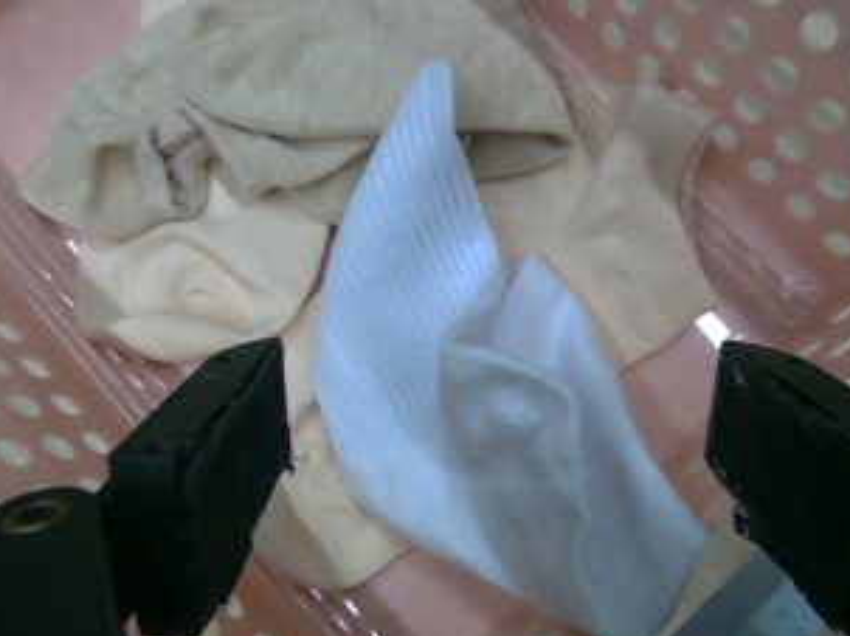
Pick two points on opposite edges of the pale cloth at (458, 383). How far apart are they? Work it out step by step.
Physical size ≈ 12.1 cm
Opposite edges: (354, 196), (597, 634)
Size in the image = sqrt((597 - 354)^2 + (634 - 196)^2) = 501 px
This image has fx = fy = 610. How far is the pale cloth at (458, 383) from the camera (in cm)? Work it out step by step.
Depth = focal length * physical size / size in the image = 610 * 12.1 / 501 = 14.7 cm
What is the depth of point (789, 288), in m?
0.188
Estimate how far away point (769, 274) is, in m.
0.190
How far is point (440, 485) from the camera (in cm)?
15.9
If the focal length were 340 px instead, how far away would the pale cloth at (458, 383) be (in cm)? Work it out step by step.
Depth = focal length * physical size / size in the image = 340 * 12.1 / 501 = 8.2 cm
